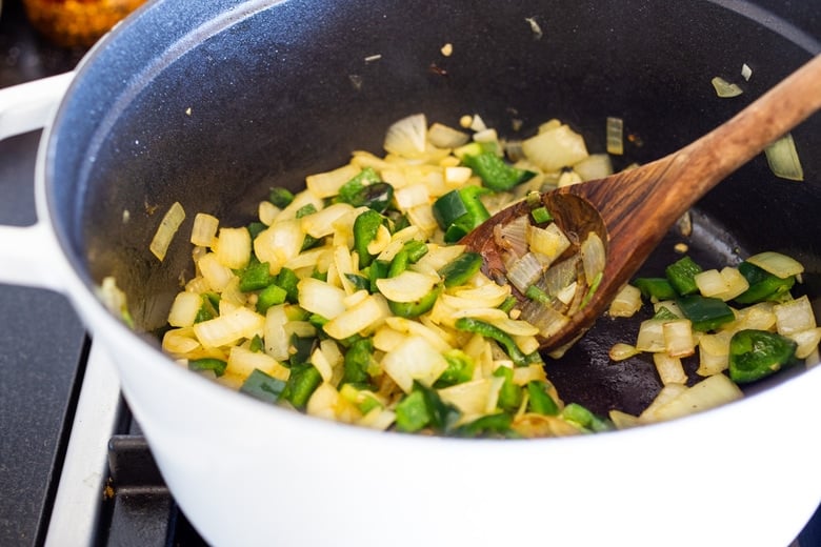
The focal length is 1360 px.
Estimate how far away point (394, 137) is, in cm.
50.8
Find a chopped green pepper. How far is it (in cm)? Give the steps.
Pixel: (496, 171)
Edge pixels: (462, 158), (526, 181)
Span in the image = √((526 − 462)² + (181 − 158)²) = 68 px
Actual span ≈ 2.5 cm
Distance = focal length × actual span / span in the image = 1360 × 2.5 / 68 = 50.0 cm
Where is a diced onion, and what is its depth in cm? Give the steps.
Pixel: (700, 398)
Edge pixels: (654, 414), (736, 385)
Span in the image = √((736 − 654)² + (414 − 385)²) = 87 px
Actual span ≈ 2.7 cm
Distance = focal length × actual span / span in the image = 1360 × 2.7 / 87 = 42.2 cm
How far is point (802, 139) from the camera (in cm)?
45.7
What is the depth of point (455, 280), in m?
0.435
